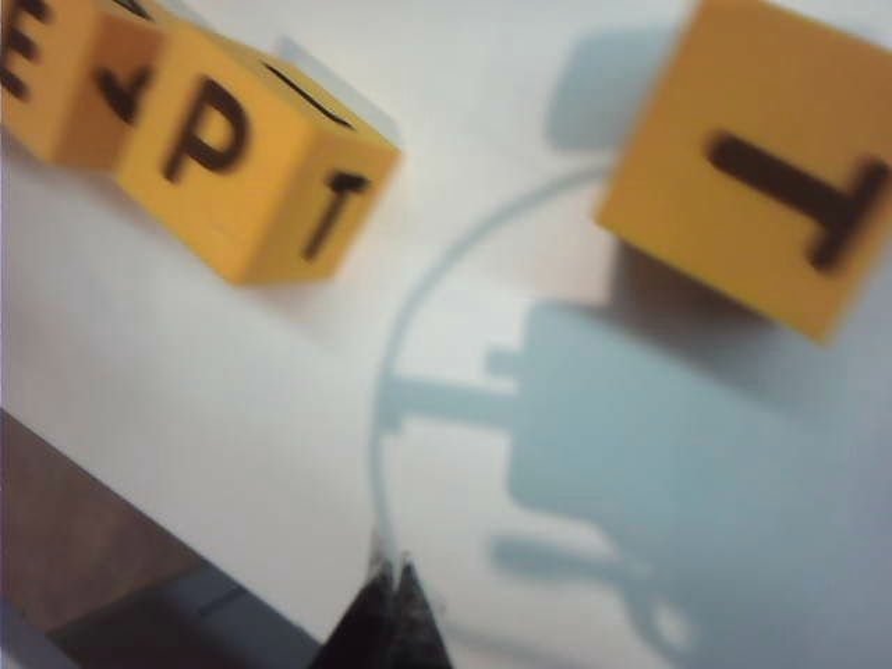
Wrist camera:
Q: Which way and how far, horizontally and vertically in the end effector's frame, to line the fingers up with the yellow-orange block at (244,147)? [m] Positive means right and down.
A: [-0.048, -0.036]
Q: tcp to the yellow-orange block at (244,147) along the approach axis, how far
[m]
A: 0.103
